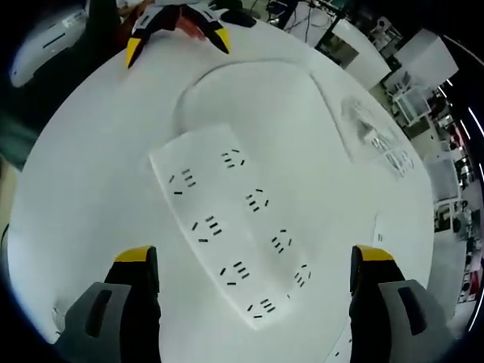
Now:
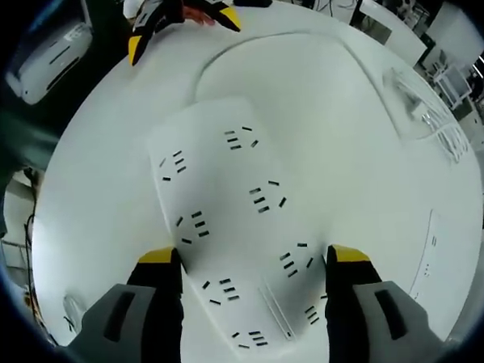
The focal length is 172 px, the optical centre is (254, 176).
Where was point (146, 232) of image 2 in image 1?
[150, 232]
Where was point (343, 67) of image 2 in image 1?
[309, 97]
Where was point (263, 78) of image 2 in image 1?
[245, 104]
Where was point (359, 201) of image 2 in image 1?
[314, 205]
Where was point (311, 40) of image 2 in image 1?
[285, 68]
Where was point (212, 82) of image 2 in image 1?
[203, 102]
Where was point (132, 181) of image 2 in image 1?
[132, 186]
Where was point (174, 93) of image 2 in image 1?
[168, 106]
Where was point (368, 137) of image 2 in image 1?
[322, 157]
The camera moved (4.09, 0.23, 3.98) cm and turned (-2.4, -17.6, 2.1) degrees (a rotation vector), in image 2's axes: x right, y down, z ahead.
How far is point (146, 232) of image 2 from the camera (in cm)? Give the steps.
In image 1: (150, 232)
Lens distortion: too large to triangulate
Depth ≈ 12.0 cm
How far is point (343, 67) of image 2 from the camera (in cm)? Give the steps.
In image 1: (309, 97)
Lens distortion: too large to triangulate
Depth ≈ 19.7 cm
